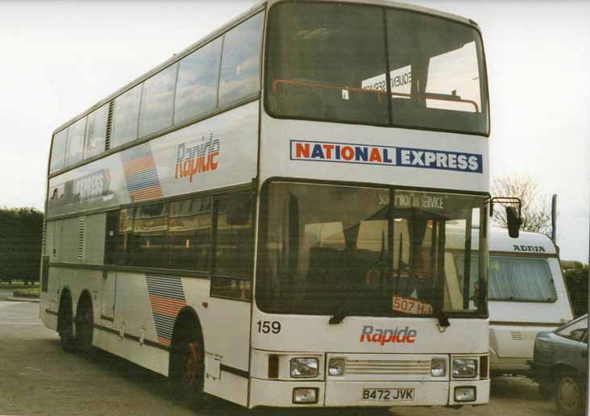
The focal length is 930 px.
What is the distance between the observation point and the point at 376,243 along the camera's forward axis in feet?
28.3

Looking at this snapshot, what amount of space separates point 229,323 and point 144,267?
332cm

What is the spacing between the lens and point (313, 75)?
8789mm

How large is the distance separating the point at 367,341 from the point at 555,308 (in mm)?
6192

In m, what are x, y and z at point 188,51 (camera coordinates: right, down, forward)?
(-1.32, -1.94, 11.52)

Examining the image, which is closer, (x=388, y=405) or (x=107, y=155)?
(x=388, y=405)

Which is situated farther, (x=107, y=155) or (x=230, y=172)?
(x=107, y=155)

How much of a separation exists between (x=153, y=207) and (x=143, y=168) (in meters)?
0.80

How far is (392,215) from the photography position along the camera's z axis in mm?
8742

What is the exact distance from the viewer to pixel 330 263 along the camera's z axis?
8469 mm

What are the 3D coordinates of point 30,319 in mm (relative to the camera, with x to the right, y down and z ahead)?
(-7397, 3119, 26078)

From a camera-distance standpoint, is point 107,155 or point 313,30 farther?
point 107,155

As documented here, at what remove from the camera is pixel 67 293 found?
1658cm

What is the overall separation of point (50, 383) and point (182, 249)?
318 centimetres

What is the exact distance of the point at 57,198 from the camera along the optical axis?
17891mm

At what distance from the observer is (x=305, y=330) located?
27.6 feet

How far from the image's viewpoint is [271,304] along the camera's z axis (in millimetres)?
8453

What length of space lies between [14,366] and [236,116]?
683 cm

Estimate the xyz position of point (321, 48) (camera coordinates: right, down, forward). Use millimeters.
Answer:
(249, -1512, 8867)

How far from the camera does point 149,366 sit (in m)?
11.7

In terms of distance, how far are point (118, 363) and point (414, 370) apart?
7782 millimetres
